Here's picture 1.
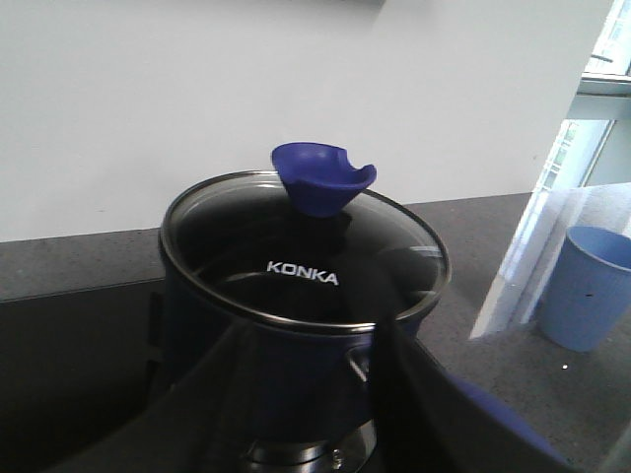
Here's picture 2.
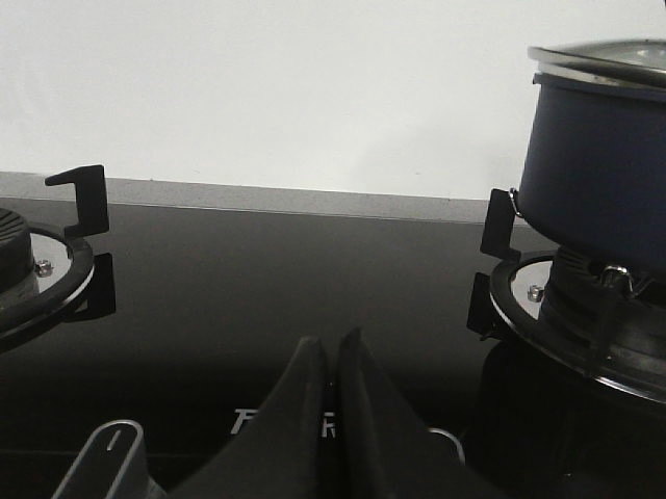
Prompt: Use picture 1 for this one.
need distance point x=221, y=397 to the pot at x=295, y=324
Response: Approximately 141 mm

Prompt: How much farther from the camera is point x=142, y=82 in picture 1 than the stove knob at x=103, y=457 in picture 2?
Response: 306 mm

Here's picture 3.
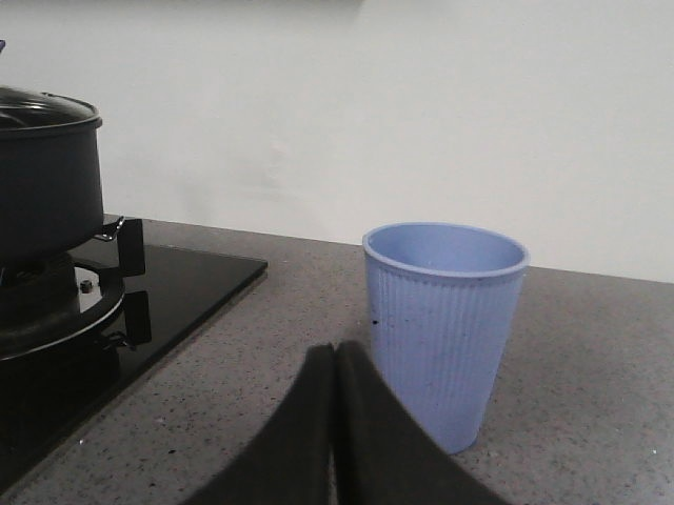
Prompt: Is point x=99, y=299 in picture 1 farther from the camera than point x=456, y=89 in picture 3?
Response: No

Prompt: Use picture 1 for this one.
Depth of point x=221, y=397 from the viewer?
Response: Approximately 77 mm

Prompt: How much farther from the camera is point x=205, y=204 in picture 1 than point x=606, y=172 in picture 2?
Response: 48 mm

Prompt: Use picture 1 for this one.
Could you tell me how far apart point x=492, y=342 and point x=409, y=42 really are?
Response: Approximately 349 mm

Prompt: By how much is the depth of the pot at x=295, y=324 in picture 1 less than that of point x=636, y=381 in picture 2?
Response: 41 mm

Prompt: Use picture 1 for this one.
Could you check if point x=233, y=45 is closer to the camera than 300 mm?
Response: No

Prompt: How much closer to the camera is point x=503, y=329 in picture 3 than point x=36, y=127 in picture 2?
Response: 278 mm

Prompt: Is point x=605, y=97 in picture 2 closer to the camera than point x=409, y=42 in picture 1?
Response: Yes

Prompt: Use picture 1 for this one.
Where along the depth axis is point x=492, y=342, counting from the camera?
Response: Approximately 465 mm

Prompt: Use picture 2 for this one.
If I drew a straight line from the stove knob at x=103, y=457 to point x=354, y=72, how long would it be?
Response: Approximately 443 mm

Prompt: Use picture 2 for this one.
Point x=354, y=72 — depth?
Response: Approximately 523 mm

